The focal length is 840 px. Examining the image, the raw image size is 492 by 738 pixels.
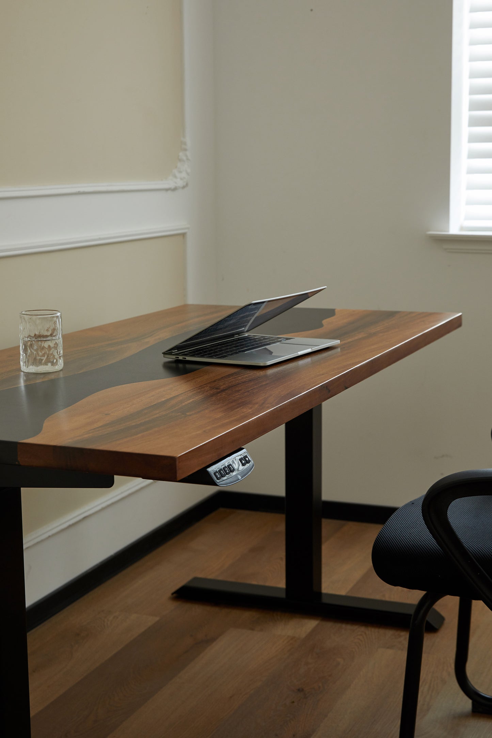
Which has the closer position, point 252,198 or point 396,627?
point 396,627

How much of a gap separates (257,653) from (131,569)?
0.66m

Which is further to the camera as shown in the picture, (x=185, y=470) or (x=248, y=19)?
(x=248, y=19)

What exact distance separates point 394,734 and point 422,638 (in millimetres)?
475

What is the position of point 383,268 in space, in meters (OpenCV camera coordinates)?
(0.49, -0.36, 2.95)

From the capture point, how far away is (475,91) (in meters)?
2.81

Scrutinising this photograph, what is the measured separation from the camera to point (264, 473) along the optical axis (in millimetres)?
3230

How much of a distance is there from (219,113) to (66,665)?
6.54ft

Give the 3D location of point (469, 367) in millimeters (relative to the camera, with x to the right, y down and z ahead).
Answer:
(770, -6, 2891)

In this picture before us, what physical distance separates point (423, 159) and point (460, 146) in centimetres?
14

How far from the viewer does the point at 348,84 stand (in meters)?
2.89

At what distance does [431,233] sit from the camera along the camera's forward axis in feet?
9.32

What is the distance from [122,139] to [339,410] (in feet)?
4.05

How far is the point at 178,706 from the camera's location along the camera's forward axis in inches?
75.0

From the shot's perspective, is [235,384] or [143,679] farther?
[143,679]

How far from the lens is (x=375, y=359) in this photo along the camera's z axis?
5.38 feet

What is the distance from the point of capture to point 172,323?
211 cm

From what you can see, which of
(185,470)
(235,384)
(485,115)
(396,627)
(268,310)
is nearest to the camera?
(185,470)

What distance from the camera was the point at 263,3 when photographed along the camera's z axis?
117 inches

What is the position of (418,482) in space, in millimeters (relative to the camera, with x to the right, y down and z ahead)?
(622, 407, 3010)

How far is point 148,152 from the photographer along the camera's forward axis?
105 inches

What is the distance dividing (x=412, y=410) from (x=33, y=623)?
4.83 ft

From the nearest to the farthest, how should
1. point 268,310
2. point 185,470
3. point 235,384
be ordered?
1. point 185,470
2. point 235,384
3. point 268,310
